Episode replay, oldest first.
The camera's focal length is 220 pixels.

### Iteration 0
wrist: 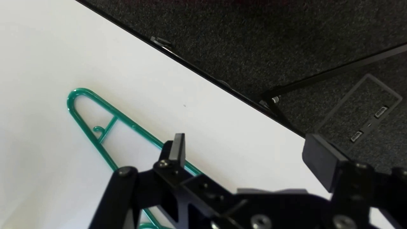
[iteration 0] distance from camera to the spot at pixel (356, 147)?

1.070 m.


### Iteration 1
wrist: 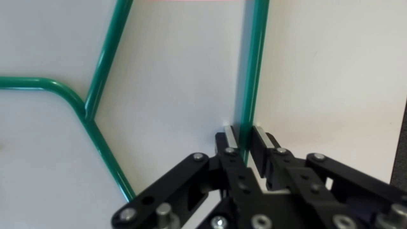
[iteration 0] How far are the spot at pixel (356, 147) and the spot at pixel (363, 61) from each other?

0.432 m.

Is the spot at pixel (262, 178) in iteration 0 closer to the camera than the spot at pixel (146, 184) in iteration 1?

No.


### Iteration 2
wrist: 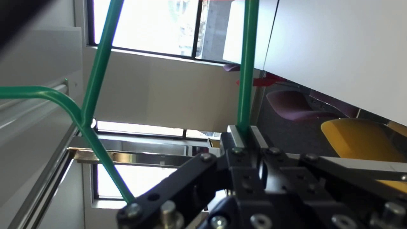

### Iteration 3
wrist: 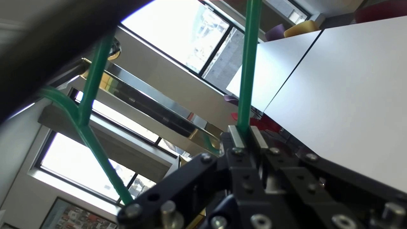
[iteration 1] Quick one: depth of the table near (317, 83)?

0.154 m.

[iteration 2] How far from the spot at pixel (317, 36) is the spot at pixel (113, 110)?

2.955 m.


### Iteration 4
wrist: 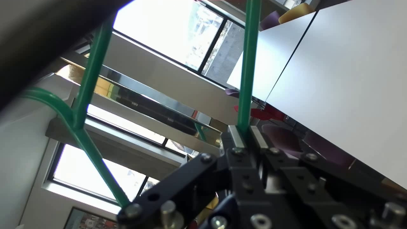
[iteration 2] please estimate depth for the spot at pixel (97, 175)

3.821 m.

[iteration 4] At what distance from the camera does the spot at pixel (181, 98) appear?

3.287 m.

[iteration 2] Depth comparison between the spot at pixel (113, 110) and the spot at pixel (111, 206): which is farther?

The spot at pixel (111, 206).

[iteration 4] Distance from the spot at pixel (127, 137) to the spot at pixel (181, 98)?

1.086 m.

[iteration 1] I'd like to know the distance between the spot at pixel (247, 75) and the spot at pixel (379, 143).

0.120 m.

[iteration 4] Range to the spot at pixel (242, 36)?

3.401 m.

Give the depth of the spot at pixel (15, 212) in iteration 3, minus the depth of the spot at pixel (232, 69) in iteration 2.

0.939 m.

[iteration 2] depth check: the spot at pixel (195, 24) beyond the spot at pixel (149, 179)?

No.

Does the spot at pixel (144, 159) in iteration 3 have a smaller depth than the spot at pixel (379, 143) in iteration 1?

No.

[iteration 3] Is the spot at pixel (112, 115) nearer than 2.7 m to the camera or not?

No.

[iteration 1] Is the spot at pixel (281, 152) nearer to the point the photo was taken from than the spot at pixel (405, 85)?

Yes.

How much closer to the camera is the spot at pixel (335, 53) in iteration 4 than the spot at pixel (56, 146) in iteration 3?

2.360 m.

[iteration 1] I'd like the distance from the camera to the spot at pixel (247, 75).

0.149 m.

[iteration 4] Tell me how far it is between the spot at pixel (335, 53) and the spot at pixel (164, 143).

3.005 m.

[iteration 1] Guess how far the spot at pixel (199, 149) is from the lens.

0.170 m.

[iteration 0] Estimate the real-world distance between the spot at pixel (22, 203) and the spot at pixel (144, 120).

0.251 m.

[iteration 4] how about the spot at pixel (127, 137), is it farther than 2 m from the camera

Yes.

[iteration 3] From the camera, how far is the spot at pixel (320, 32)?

1.568 m.

